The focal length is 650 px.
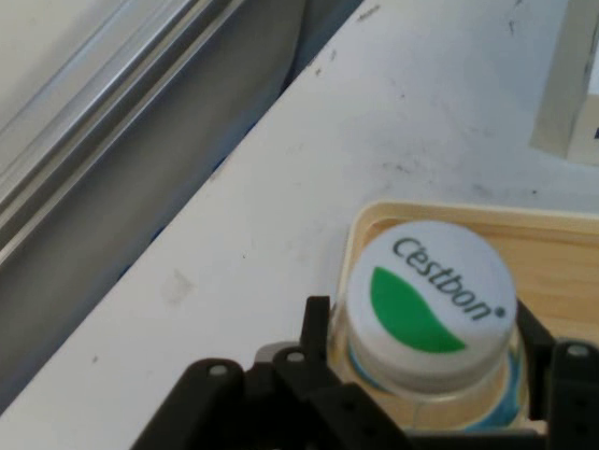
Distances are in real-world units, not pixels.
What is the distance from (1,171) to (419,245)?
1.458 feet

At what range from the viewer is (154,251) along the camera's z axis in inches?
17.76

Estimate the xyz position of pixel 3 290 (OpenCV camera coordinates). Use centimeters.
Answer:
(-27.6, 6.1, 61.1)

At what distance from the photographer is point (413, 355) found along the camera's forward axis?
13.7 cm

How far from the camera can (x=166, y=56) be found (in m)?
0.529

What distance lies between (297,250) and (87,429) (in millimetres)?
175

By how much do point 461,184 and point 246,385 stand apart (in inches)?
11.66

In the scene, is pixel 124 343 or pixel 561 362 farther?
pixel 124 343

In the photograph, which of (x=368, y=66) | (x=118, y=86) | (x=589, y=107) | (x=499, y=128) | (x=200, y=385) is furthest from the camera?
(x=118, y=86)

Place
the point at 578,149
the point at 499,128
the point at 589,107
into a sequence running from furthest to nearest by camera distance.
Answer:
the point at 499,128 → the point at 578,149 → the point at 589,107

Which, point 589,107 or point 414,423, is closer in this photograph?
point 414,423

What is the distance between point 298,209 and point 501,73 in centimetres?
15.8

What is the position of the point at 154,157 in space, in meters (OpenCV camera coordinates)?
(-0.159, -0.074, 0.709)

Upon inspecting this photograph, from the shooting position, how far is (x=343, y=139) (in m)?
0.438

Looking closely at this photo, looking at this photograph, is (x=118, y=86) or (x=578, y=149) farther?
(x=118, y=86)

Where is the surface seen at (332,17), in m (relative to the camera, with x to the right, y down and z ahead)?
(0.043, -0.269, 0.842)

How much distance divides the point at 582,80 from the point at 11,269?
19.40 inches

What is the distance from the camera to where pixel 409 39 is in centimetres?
45.0

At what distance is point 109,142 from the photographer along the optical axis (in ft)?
1.774

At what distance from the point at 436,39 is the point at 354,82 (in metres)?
0.062

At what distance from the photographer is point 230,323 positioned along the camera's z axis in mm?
416

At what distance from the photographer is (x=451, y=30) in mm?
443

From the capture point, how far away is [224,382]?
0.424 ft
